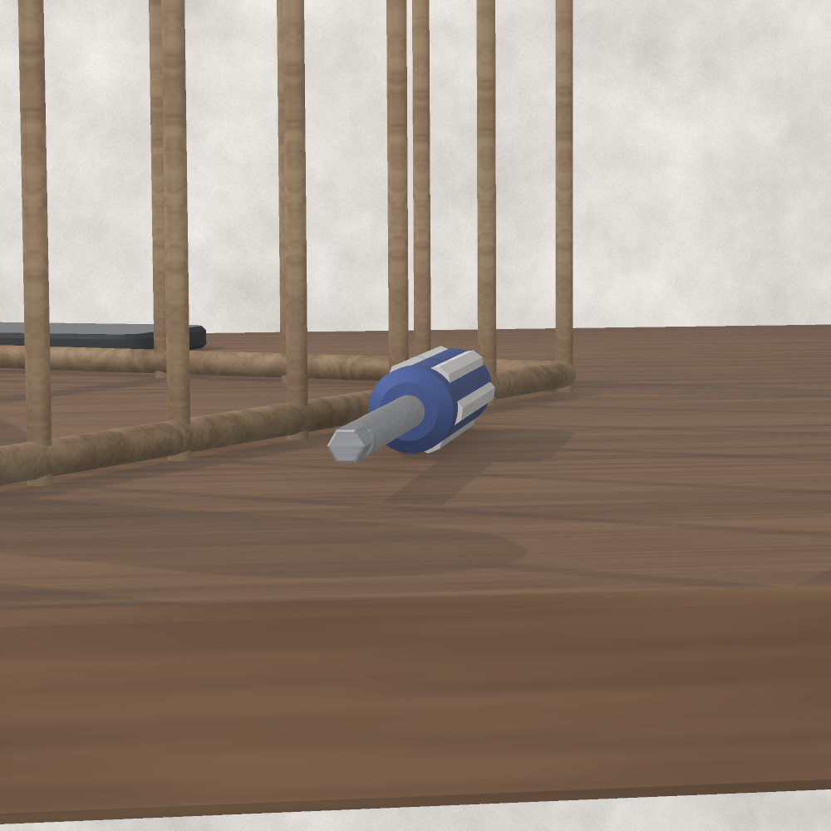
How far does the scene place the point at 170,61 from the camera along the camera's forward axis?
529 mm

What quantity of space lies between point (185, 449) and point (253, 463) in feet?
0.05

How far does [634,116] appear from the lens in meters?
1.22

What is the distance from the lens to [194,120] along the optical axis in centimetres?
118.7

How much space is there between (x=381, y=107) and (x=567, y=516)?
776 mm

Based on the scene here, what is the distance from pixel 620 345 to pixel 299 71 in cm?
37.3

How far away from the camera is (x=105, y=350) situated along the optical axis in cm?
78.6

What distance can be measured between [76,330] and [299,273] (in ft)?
1.10

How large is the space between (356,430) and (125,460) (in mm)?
70

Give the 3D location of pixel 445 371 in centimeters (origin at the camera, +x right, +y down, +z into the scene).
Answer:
(0.7, -1.0, 54.8)

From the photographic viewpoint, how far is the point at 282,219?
752 mm

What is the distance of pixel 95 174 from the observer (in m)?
1.18

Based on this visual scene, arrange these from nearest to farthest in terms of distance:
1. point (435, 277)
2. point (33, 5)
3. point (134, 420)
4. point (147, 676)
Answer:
point (147, 676)
point (33, 5)
point (134, 420)
point (435, 277)

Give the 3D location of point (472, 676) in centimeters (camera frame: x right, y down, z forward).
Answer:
(0.8, 3.7, 35.4)

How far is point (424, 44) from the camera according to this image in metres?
0.73

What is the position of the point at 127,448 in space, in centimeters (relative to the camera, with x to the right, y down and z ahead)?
(-5.9, 0.7, 51.5)

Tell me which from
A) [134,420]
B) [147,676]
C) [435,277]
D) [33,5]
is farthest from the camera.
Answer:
[435,277]

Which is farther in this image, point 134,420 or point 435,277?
point 435,277

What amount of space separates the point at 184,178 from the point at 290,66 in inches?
2.15

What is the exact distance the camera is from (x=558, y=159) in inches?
27.91

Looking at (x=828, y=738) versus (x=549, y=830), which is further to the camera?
(x=549, y=830)

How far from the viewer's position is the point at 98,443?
0.51 m

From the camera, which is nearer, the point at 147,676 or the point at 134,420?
the point at 147,676
